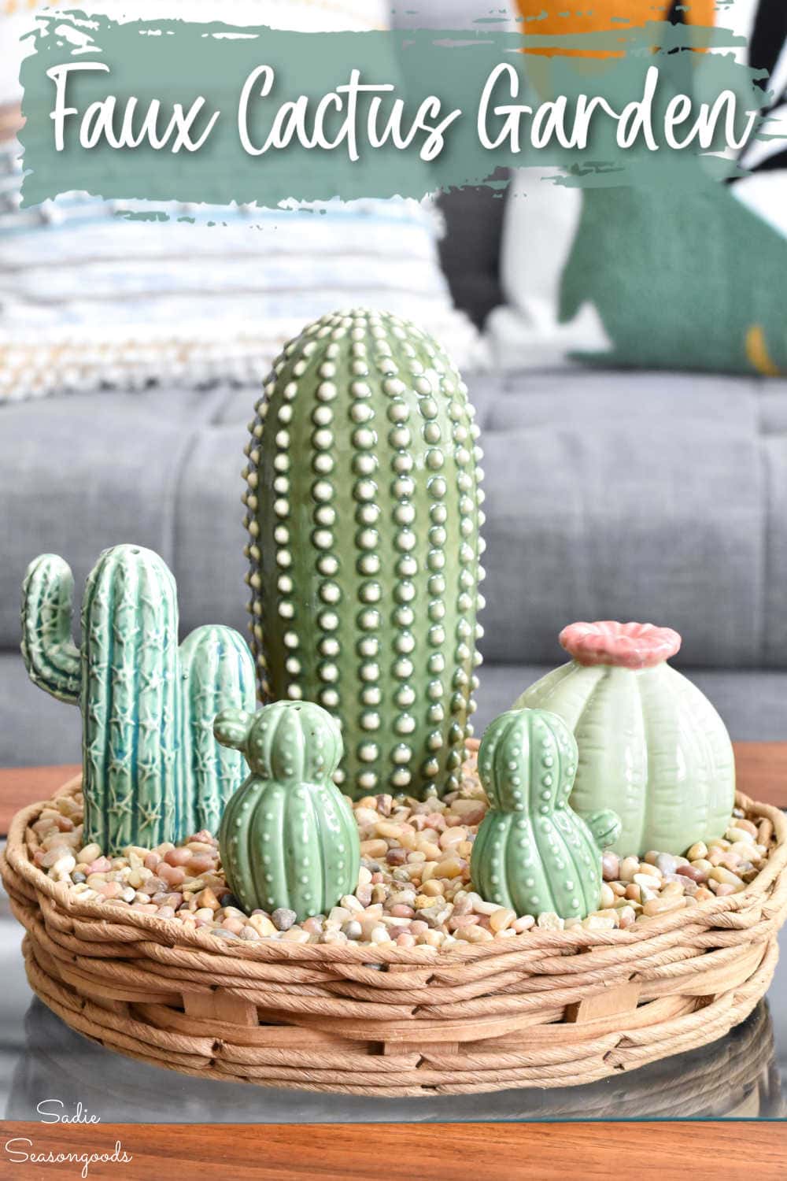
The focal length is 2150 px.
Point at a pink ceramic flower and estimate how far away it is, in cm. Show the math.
Location: (619, 644)
Endpoints: (559, 640), (680, 645)
Size in the image = √((680 - 559)² + (645 - 640)²) = 121 px
Physical size ≈ 4.7 cm
Depth = focal length · physical size / size in the image = 2150 · 4.7 / 121 = 83.5 cm
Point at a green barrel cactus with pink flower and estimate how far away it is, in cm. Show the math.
Location: (640, 736)
Endpoints: (578, 623), (699, 840)
Size in the image = √((699 - 578)² + (840 - 623)²) = 248 px
Physical size ≈ 9.6 cm
Depth = focal length · physical size / size in the image = 2150 · 9.6 / 248 = 83.2 cm
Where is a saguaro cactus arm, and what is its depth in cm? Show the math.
Location: (49, 628)
Endpoints: (42, 554), (59, 699)
Size in the image = √((59 - 42)² + (699 - 554)²) = 146 px
Physical size ≈ 5.8 cm
Depth = focal length · physical size / size in the image = 2150 · 5.8 / 146 = 85.4 cm
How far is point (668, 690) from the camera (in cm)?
83.3
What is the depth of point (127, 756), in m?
0.827
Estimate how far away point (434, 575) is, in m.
0.876
